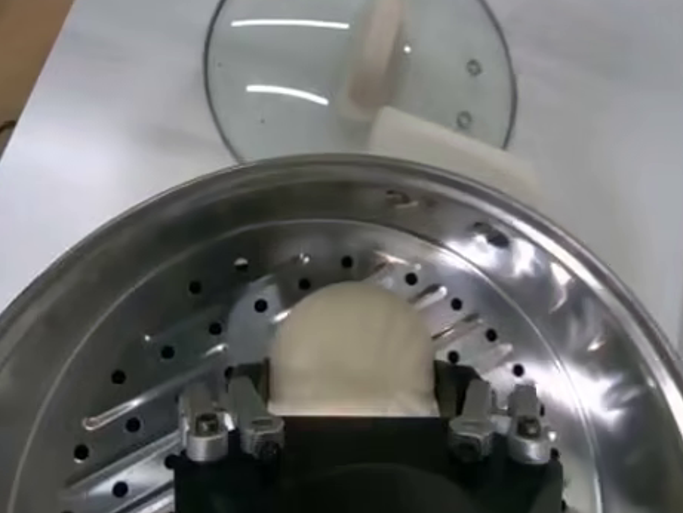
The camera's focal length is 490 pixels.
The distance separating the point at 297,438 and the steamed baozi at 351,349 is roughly 6.8 cm.
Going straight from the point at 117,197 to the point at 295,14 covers 22.6 cm.
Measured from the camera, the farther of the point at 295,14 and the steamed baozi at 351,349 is the point at 295,14.
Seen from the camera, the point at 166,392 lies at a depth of 24.3 cm.
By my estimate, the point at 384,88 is 39.2 cm from the camera.
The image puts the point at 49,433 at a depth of 23.1 cm.
